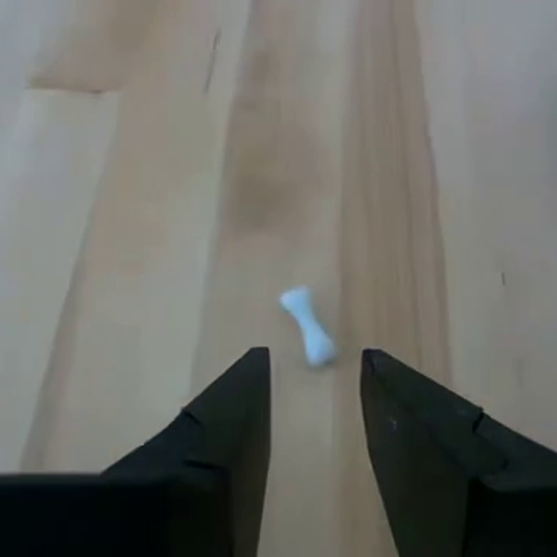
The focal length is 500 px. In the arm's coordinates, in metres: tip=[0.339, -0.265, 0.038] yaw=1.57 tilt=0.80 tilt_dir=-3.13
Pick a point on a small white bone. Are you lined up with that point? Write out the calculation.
Small white bone: at (296, 299)
Going straight down, the gripper lands at: (308, 410)
Gap right in the picture ≈ -0.002 m
Gap up in the picture ≈ 0.035 m
Picture right, in the arm's axes = (cos(yaw), sin(yaw)) = (cos(1.57), sin(1.57)) = (0.001, 1.000)
Picture up, in the arm's axes = (-sin(yaw), cos(yaw)) = (-1.000, 0.001)
Move = gap right * picture right + gap up * picture up = -0.002 * (0.001, 1.000) + 0.035 * (-1.000, 0.001) = (-0.035, -0.002) m
New position = tip + move = (0.339, -0.265) + (-0.035, -0.002) = (0.304, -0.267) m
Distance to move = sqrt((-0.035)^2 + (-0.002)^2) = 0.035 m
Lined up (within 0.02 m)? 0.035 >= 0.02, so no
